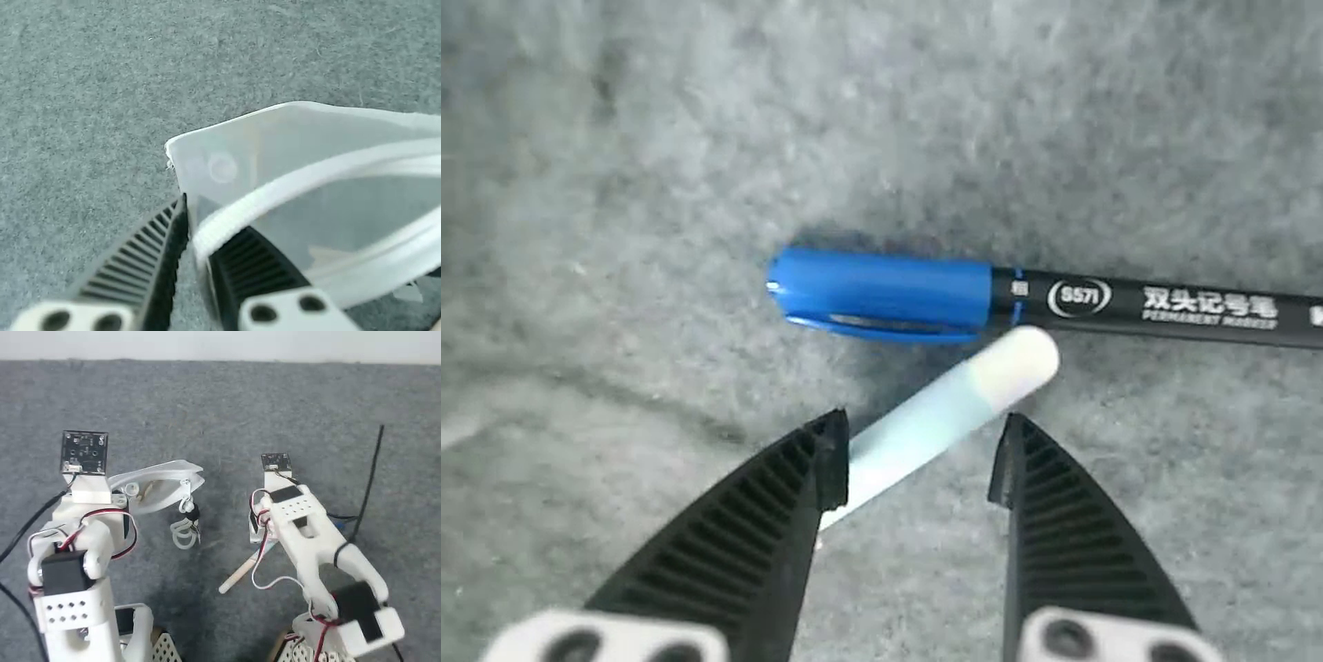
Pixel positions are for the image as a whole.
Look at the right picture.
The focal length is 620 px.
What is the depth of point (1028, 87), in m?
0.107
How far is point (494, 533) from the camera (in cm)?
14.9
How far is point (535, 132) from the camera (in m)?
0.112
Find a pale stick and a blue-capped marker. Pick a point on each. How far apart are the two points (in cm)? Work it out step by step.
Pale stick: at (972, 393), depth ≈ 12.1 cm
Blue-capped marker: at (897, 293), depth ≈ 11.9 cm
Offset across the image ≈ 2.4 cm
Depth offset = 12.1 - 11.9 = 0.2 cm
Total distance = √(offset across the image² + depth offset²) = √(2.4² + 0.2²) = 2.4 cm
